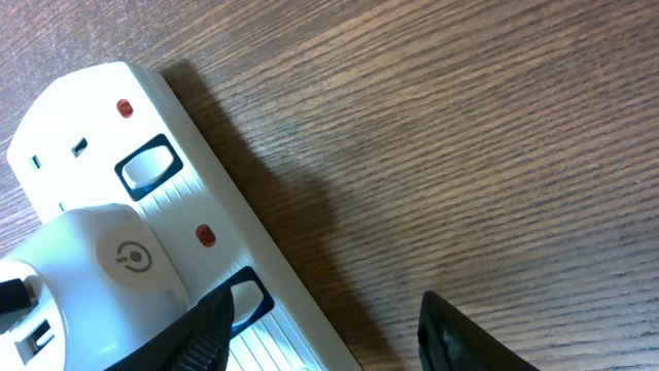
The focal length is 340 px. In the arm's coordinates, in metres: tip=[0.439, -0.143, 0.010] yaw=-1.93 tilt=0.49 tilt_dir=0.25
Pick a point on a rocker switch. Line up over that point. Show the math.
Rocker switch: pixel (250, 297)
Going straight down, the gripper lands at: (343, 284)
Error right in the image ≈ -0.025 m
Error up in the image ≈ -0.001 m
Image right, in the arm's axes = (cos(yaw), sin(yaw)) = (cos(-1.93), sin(-1.93)) = (-0.352, -0.936)
Image up, in the arm's axes = (-sin(yaw), cos(yaw)) = (0.936, -0.352)
Move = error right × image right + error up × image up = -0.025 × (-0.352, -0.936) + (-0.001) × (0.936, -0.352) = (0.008, 0.024) m
New position = tip + move = (0.439, -0.143) + (0.008, 0.024) = (0.447, -0.119) m
Length of the move = √(0.008² + 0.024²) = 0.025 m
Lined up before moving (within 0.02 m)? 0.025 ≥ 0.02, so no
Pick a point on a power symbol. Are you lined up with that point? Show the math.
Power symbol: pixel (135, 257)
Going straight down, the gripper lands at: (343, 284)
Error right in the image ≈ -0.052 m
Error up in the image ≈ 0.015 m
Image right, in the arm's axes = (cos(yaw), sin(yaw)) = (cos(-1.93), sin(-1.93)) = (-0.352, -0.936)
Image up, in the arm's axes = (-sin(yaw), cos(yaw)) = (0.936, -0.352)
Move = error right × image right + error up × image up = -0.052 × (-0.352, -0.936) + 0.015 × (0.936, -0.352) = (0.032, 0.043) m
New position = tip + move = (0.439, -0.143) + (0.032, 0.043) = (0.471, -0.100) m
Length of the move = √(0.032² + 0.043²) = 0.054 m
Lined up (within 0.02 m)? 0.054 ≥ 0.02, so no
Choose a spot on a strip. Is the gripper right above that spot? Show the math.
Strip: pixel (154, 113)
Going straight down, the gripper lands at: (343, 284)
Error right in the image ≈ -0.062 m
Error up in the image ≈ 0.059 m
Image right, in the arm's axes = (cos(yaw), sin(yaw)) = (cos(-1.93), sin(-1.93)) = (-0.352, -0.936)
Image up, in the arm's axes = (-sin(yaw), cos(yaw)) = (0.936, -0.352)
Move = error right × image right + error up × image up = -0.062 × (-0.352, -0.936) + 0.059 × (0.936, -0.352) = (0.077, 0.037) m
New position = tip + move = (0.439, -0.143) + (0.077, 0.037) = (0.516, -0.106) m
Length of the move = √(0.077² + 0.037²) = 0.085 m
Lined up (within 0.02 m)? 0.085 ≥ 0.02, so no
